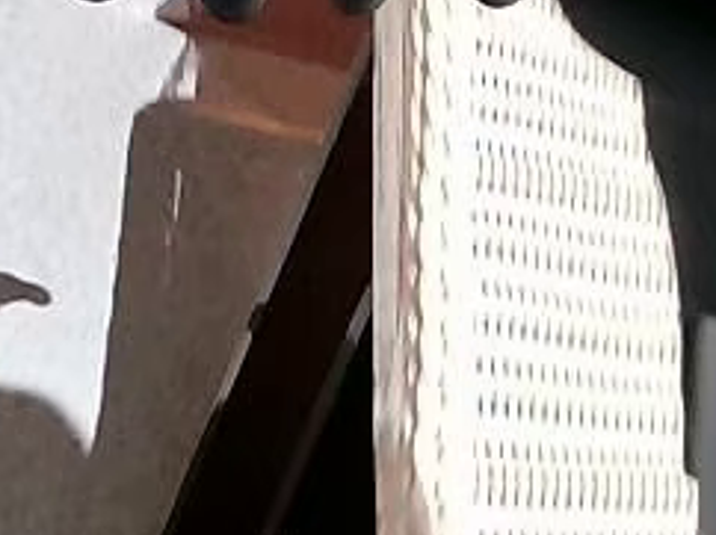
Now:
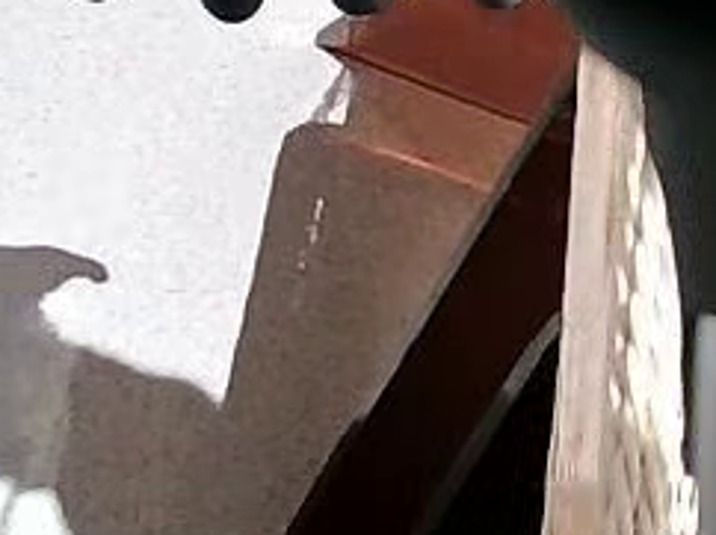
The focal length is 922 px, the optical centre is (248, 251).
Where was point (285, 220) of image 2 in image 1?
[145, 198]
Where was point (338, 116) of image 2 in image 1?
[188, 89]
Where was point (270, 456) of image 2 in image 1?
[155, 434]
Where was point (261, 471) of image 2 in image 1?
[148, 449]
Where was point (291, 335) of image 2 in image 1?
[163, 311]
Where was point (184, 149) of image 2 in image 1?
[31, 138]
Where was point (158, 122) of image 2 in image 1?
out of view
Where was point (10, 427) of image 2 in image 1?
out of view
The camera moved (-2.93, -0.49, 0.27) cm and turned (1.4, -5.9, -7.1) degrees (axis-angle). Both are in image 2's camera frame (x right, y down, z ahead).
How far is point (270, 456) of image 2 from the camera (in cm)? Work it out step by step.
Match in image 1: (155, 434)
Lens distortion: small
Corrected for the turn = (155, 434) rotated by (-1.4, 5.9, 7.1) degrees = (227, 449)
Disparity in x = 227 − 270 = -43 px
Pixels from centre = 227 − 248 = -21 px
Depth = (focal length × move right − pixels from centre × move ahead) / disparity = (922 × (-2.93) − (-21) × 0.27) / (-43) = (-2701.46 − (-5.67)) / (-43) = -2695.79 / (-43) = 62.7 cm
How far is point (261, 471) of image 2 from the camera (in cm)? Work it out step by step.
Match in image 1: (148, 449)
Lens distortion: small
Corrected for the turn = (148, 449) rotated by (-1.4, 5.9, 7.1) degrees = (218, 463)
Disparity in x = 218 − 261 = -43 px
Pixels from centre = 218 − 248 = -30 px
Depth = (focal length × move right − pixels from centre × move ahead) / disparity = (922 × (-2.93) − (-30) × 0.27) / (-43) = (-2701.46 − (-8.1)) / (-43) = -2693.36 / (-43) = 62.6 cm
